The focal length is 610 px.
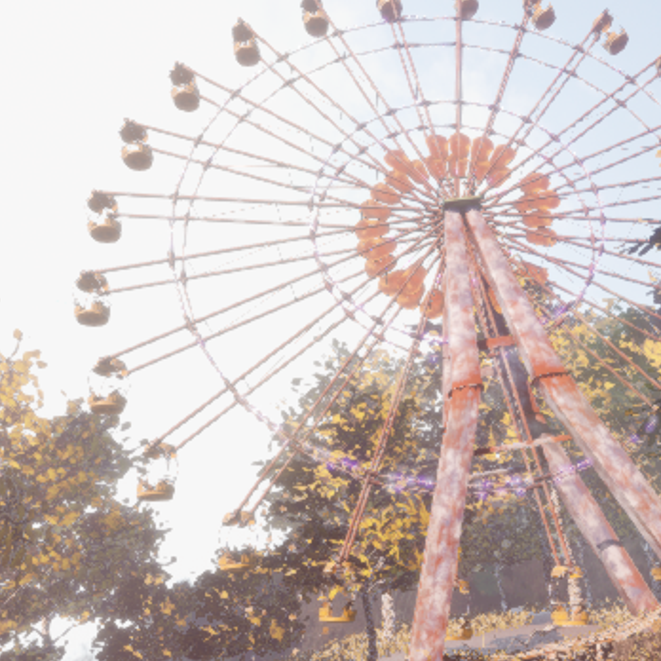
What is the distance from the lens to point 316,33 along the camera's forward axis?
46.2 metres

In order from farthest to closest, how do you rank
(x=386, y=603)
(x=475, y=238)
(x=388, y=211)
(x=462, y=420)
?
(x=386, y=603) → (x=388, y=211) → (x=475, y=238) → (x=462, y=420)

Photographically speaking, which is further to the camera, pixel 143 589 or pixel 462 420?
pixel 143 589

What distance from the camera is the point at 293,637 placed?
153 ft

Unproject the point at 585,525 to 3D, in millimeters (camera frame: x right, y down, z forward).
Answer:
(14065, 10714, 30712)

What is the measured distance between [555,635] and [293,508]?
96.5 ft

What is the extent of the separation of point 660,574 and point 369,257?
2276cm

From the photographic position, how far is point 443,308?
120ft

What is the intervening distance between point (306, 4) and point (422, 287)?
80.1 feet

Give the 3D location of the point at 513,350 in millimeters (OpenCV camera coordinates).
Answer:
(10717, 1178, 33843)

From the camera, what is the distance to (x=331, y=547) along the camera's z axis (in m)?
35.8

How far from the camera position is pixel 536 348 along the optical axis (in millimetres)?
29030

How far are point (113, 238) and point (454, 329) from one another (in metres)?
21.4

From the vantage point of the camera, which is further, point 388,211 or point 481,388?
point 388,211

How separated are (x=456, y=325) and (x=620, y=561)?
15538 millimetres

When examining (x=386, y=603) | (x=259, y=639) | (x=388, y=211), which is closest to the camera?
(x=388, y=211)

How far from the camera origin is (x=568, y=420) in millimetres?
26975

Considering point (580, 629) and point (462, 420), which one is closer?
point (462, 420)

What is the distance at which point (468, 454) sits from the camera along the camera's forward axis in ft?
87.4

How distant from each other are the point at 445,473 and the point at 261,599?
28.5m

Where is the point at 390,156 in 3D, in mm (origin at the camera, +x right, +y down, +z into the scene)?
(4050, -10663, 38732)

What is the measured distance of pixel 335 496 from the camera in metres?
43.7

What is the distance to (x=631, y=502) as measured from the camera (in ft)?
80.3
